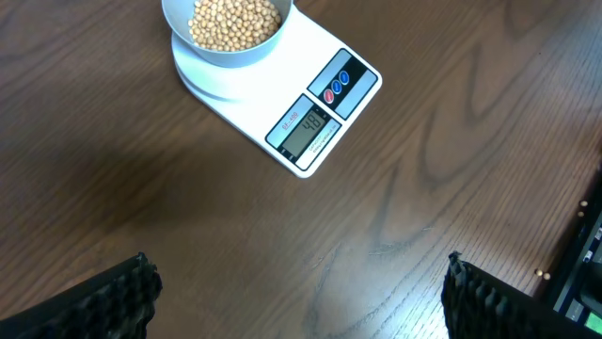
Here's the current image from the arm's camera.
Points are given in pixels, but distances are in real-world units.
direct distance the spot at pixel (x=513, y=274)–the spot at pixel (x=64, y=195) = 48.2 cm.
camera-to-spot at pixel (x=20, y=25) distance = 35.4 cm.
the spot at pixel (x=115, y=163)–the spot at pixel (x=241, y=212) distance = 14.6 cm.
depth reading for the spot at pixel (x=241, y=212) = 32.2 cm.
distance between the spot at pixel (x=20, y=25) and the spot at pixel (x=386, y=285) = 50.7 cm.
